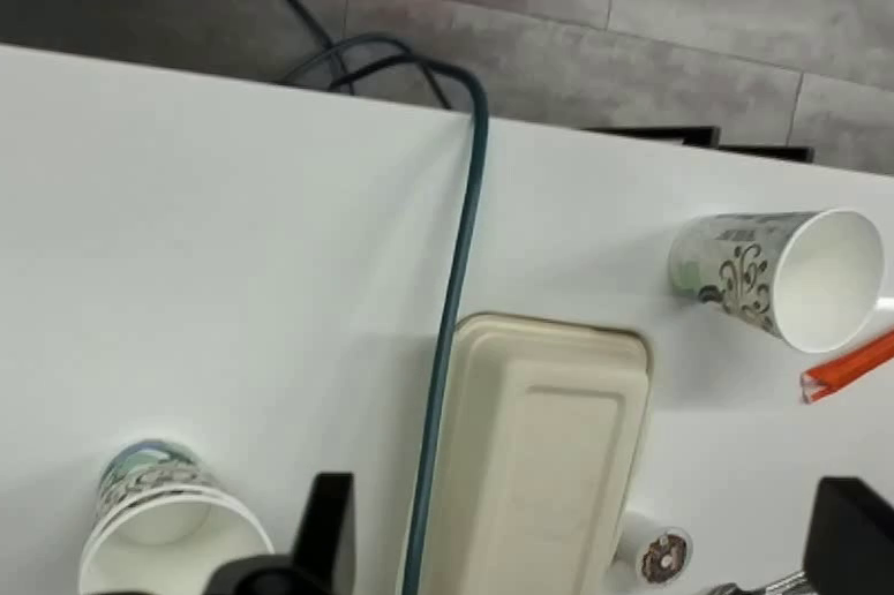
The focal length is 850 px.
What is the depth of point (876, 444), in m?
0.723
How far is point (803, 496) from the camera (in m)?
0.707
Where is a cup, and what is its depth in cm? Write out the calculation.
Location: (786, 269)
Edges: (773, 214), (779, 338)
Size in pixels = √((779 - 773)² + (338 - 214)²) = 124 px
True size ≈ 7.7 cm
Depth = focal length × true size / size in pixels = 850 × 7.7 / 124 = 52.8 cm
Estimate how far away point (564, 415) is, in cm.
49.8
